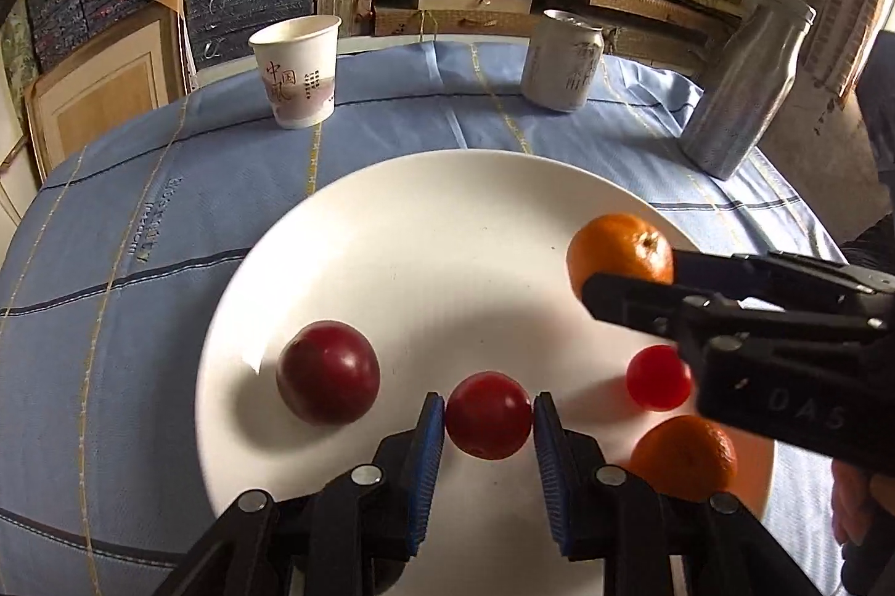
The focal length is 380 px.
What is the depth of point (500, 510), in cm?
13.3
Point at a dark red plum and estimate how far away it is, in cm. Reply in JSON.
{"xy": [328, 371], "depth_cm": 11.8}
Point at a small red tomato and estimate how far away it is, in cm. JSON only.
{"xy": [489, 423], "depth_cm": 11.5}
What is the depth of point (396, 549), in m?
0.062
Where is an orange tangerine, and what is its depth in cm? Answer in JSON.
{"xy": [620, 254], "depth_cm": 14.0}
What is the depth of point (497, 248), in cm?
20.1
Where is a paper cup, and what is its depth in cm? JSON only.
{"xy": [299, 72], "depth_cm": 21.1}
